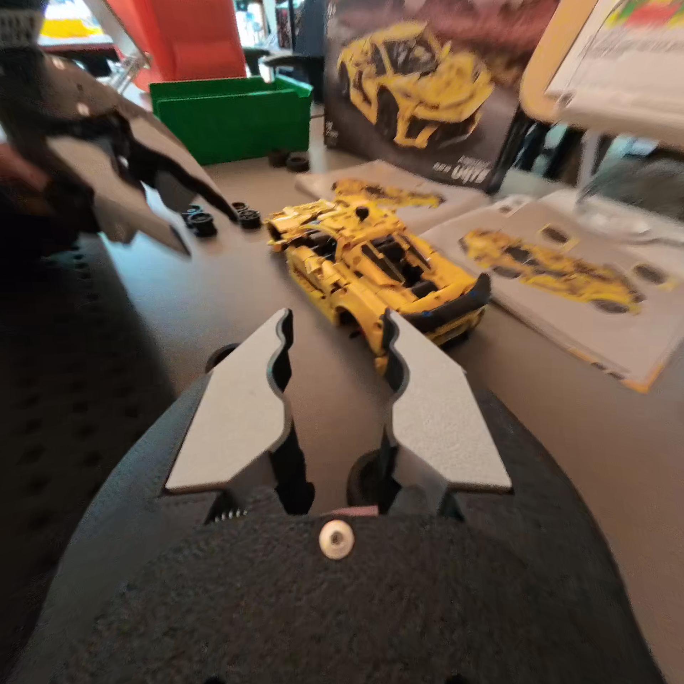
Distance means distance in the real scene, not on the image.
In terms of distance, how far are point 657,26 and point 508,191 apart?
0.225 m

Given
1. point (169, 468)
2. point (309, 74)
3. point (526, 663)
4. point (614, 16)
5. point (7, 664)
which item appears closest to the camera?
point (526, 663)

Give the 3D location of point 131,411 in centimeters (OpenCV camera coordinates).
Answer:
(-13.8, 4.6, 18.9)

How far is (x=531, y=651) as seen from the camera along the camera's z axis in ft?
0.126

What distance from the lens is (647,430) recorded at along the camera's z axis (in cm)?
20.6

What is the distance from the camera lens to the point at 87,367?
0.693ft

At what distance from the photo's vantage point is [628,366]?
24.3 cm

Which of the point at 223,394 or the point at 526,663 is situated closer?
the point at 526,663

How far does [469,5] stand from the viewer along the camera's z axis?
1.227 feet

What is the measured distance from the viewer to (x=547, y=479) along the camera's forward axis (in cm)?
6.3

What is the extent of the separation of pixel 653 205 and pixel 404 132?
262.4 cm

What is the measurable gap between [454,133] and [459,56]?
9.0 cm

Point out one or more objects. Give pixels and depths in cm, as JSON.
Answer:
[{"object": "yellow lego car", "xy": [370, 274], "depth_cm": 23.6}, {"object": "green bin", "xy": [233, 114], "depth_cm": 52.5}, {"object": "dark perforated mat", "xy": [74, 370], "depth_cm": 20.8}, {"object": "grey table", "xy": [207, 303], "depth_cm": 29.4}]

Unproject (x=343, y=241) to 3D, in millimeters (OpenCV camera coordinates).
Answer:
(1, -87, 249)

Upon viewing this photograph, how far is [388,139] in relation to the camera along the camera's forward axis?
0.537m

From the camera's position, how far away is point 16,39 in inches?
7.33

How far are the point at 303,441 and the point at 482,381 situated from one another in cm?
14.9

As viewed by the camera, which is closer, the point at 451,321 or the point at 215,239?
the point at 451,321
